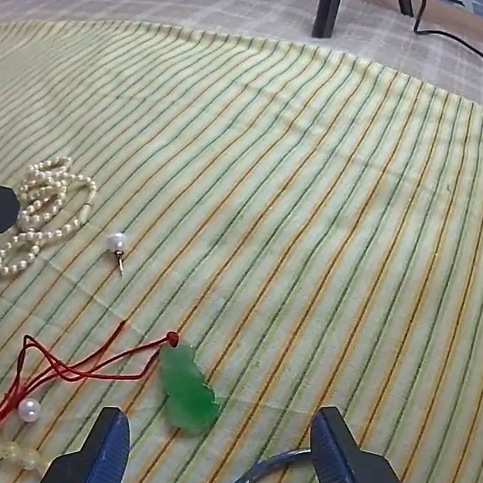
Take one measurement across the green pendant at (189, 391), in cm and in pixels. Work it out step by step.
Real span ~ 3.0 cm
Opposite edges: (182, 344), (196, 432)
Apparent span = sqrt((196 - 182)**2 + (432 - 344)**2) = 89 px
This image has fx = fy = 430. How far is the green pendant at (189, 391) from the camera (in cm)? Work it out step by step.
Depth = focal length * real span / apparent span = 430 * 3.0 / 89 = 14.5 cm
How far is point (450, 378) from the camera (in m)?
0.136
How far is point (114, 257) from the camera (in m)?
0.166
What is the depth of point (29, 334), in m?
0.150
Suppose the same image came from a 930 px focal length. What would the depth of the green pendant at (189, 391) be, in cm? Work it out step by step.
Depth = focal length * real span / apparent span = 930 * 3.0 / 89 = 31.3 cm
